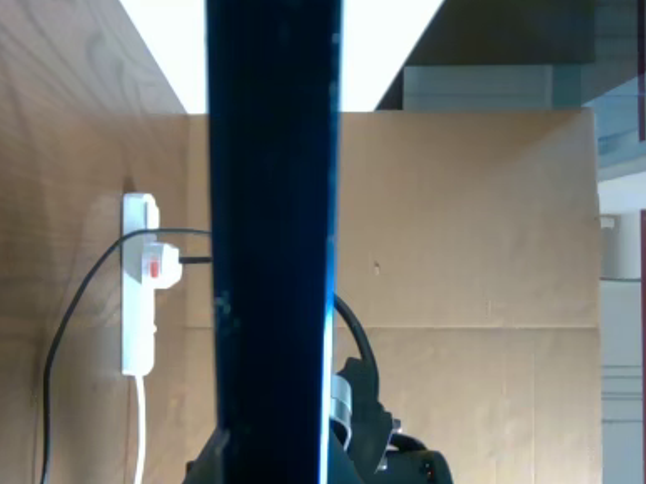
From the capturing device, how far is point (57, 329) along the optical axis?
41.4cm

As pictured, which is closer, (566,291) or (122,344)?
(122,344)

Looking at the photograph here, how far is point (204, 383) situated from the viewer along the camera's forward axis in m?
1.023

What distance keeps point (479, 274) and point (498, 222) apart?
101mm

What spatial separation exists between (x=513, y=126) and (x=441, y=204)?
19.4 centimetres

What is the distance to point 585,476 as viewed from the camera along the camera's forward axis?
3.355 ft

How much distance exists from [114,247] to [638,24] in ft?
10.984

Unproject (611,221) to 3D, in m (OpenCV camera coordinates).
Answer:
(1.574, -0.112, 3.107)

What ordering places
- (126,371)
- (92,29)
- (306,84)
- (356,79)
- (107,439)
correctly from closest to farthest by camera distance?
(306,84), (92,29), (107,439), (126,371), (356,79)

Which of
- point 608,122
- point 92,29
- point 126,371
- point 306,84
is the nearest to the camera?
point 306,84

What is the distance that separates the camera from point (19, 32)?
0.350 m

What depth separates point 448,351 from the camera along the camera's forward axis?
1.020 meters

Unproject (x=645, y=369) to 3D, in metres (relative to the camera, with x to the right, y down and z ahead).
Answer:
(1.752, 0.702, 3.087)

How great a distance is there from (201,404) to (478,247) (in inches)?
23.60

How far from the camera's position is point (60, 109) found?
0.421 metres

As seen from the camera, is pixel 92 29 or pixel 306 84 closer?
pixel 306 84

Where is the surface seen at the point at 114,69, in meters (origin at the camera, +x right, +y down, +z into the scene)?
(-0.223, -0.184, 0.564)

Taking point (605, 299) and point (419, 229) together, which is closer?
point (419, 229)

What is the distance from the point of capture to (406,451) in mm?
293

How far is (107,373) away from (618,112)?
321.8 cm

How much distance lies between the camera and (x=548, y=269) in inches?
40.45

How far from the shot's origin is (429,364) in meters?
1.019

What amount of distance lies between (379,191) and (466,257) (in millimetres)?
201
